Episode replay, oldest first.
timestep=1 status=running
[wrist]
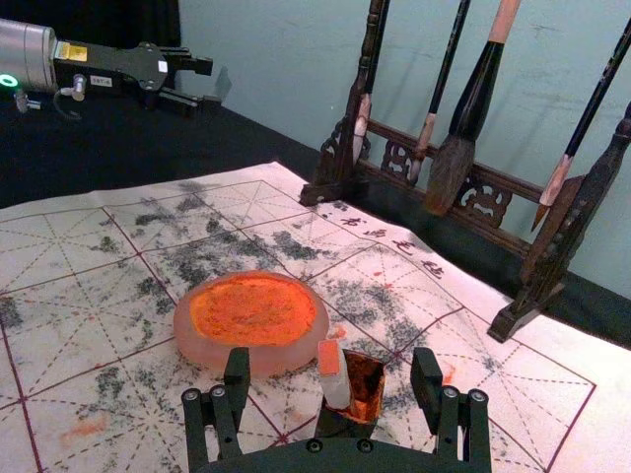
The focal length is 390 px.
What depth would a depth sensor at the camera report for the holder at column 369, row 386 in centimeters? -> ~21.2 cm
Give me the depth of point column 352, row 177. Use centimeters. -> ~47.1 cm
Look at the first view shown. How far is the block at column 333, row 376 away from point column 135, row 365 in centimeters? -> ~14.7 cm
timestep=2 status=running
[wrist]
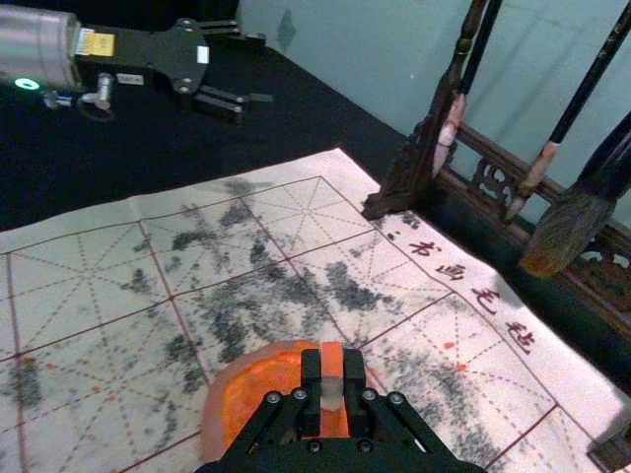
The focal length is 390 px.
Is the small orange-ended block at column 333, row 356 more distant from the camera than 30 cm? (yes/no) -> no
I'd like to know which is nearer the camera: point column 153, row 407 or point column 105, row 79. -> point column 153, row 407
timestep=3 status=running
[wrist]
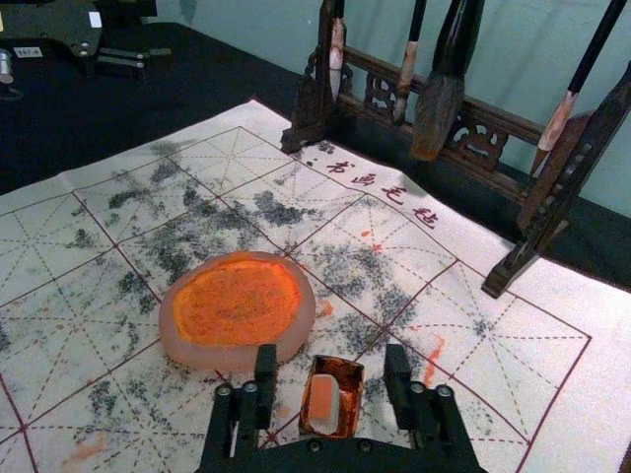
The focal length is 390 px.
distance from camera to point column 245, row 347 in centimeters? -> ~23.8 cm
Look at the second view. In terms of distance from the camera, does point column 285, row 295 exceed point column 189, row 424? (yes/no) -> yes
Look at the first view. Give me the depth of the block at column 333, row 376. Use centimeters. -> ~14.4 cm
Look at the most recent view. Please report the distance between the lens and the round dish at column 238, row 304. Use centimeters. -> ~26.4 cm
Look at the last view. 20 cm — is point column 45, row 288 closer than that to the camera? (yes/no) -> no
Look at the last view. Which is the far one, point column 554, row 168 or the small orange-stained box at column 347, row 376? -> point column 554, row 168
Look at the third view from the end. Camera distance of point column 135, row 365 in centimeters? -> ~23.2 cm
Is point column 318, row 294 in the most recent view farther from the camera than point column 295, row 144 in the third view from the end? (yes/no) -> no
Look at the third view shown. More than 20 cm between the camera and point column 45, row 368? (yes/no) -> yes
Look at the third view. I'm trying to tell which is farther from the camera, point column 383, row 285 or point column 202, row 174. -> point column 202, row 174
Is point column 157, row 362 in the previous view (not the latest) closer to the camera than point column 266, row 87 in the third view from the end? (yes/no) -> yes
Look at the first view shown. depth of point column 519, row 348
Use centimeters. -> ~29.0 cm
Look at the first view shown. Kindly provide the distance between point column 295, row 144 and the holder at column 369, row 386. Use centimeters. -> ~51.4 cm
